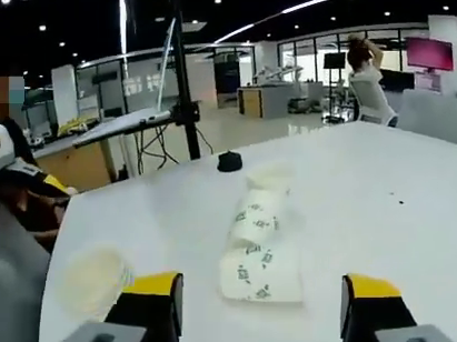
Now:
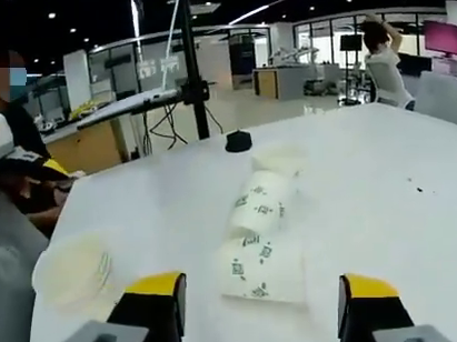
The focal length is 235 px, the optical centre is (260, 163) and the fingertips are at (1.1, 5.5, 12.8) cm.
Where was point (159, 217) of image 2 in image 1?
[160, 232]
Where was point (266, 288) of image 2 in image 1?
[268, 289]
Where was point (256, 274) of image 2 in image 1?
[259, 278]
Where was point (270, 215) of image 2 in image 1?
[267, 228]
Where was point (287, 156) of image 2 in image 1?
[279, 175]
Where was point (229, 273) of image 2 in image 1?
[235, 278]
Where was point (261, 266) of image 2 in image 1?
[263, 271]
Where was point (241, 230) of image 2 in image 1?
[243, 241]
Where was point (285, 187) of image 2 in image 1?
[278, 203]
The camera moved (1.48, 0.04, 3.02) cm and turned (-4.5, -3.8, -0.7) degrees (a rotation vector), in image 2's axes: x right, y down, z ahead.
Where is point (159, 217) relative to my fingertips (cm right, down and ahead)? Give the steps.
Match in image 1: (160, 232)
Lens distortion: too large to triangulate
Depth ≈ 33.1 cm
Right of the camera ≈ -15.5 cm
Down from the camera ≈ 8.2 cm
Offset = (right, down, depth) − fingertips = (-15.5, 8.2, 33.1) − (1.1, 5.5, 12.8) = (-16.6, 2.7, 20.3) cm
Would closing now pinch that exact spot? no
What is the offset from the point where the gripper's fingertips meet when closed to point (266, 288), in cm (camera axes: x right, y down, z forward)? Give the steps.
Match in image 1: (268, 289)
Lens distortion: too large to triangulate
Depth ≈ 16.8 cm
Right of the camera ≈ 0.5 cm
Down from the camera ≈ 9.9 cm
Offset = (right, down, depth) − fingertips = (0.5, 9.9, 16.8) − (1.1, 5.5, 12.8) = (-0.6, 4.4, 4.0) cm
Would closing now pinch that exact spot? no
